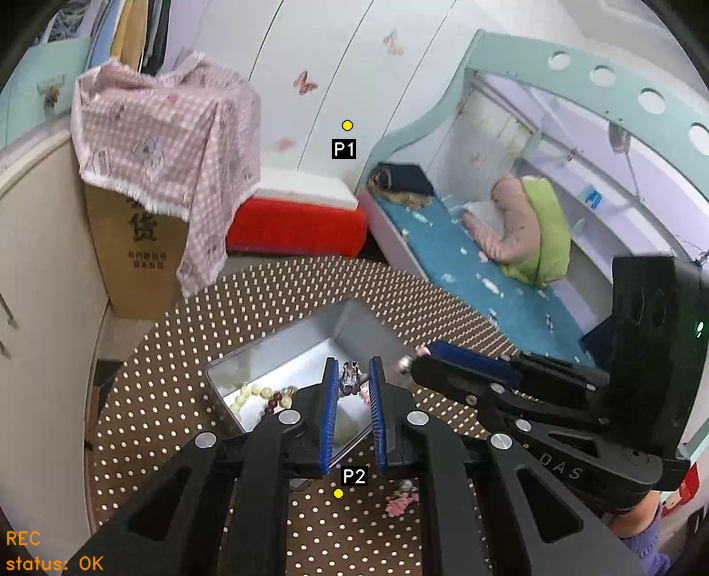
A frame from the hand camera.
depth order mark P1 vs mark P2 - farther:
mark P1
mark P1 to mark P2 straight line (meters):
1.545
